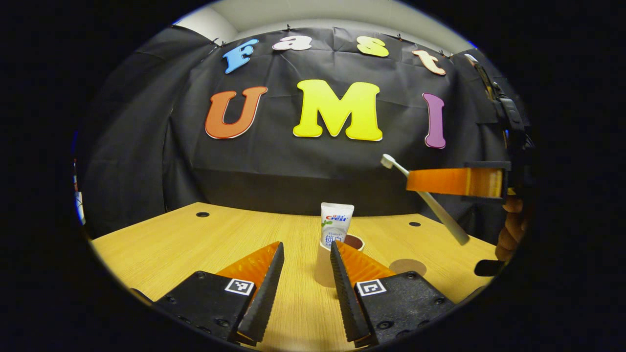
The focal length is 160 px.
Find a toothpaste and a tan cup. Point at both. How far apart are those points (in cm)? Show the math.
Toothpaste: at (335, 211), depth ≈ 19.3 cm
Tan cup: at (324, 277), depth ≈ 19.3 cm
Offset in the image plane ≈ 12.2 cm
Depth offset = 19.3 - 19.3 = 0.0 cm
Distance = √(offset in the image plane² + depth offset²) = √(12.2² + 0.0²) = 12.2 cm
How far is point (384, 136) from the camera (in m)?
0.507
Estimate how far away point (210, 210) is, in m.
0.451
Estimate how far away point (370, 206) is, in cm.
54.3
